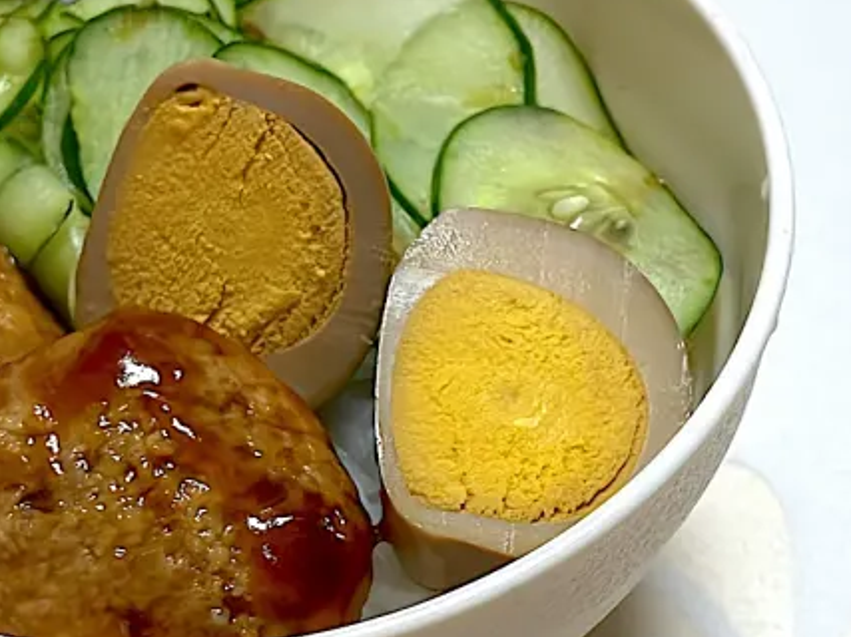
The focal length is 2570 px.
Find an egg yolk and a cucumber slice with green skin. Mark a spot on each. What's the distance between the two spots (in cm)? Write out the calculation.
Egg yolk: at (513, 401), depth: about 30.8 cm
Cucumber slice with green skin: at (582, 196), depth: about 32.8 cm
Gap in the image plane: about 2.9 cm
Depth gap = 32.8 - 30.8 = 2.0 cm
Straight-line distance = sqrt(gap in the image plane^2 + depth gap^2) = sqrt(2.9^2 + 2.0^2) = 3.5 cm
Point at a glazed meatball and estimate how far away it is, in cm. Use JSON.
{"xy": [160, 496], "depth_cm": 28.4}
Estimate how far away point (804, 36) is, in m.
0.411
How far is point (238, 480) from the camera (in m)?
0.286
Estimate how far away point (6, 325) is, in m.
0.313
